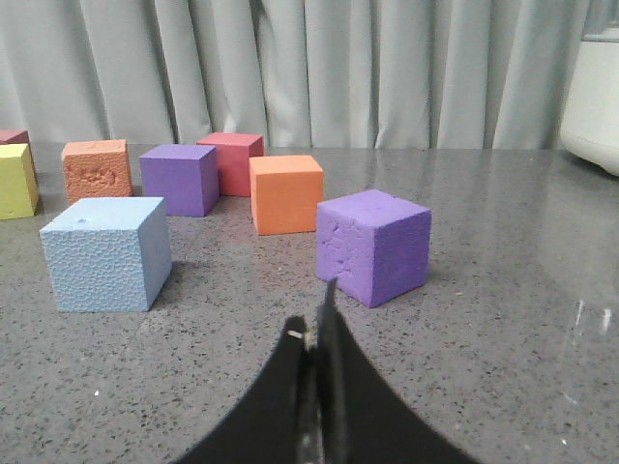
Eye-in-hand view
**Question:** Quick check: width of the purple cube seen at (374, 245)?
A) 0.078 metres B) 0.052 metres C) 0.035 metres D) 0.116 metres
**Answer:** A

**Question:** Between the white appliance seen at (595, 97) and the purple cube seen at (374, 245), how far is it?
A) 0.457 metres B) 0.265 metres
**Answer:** A

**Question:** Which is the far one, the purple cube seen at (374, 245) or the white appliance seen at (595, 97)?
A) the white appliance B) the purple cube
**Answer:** A

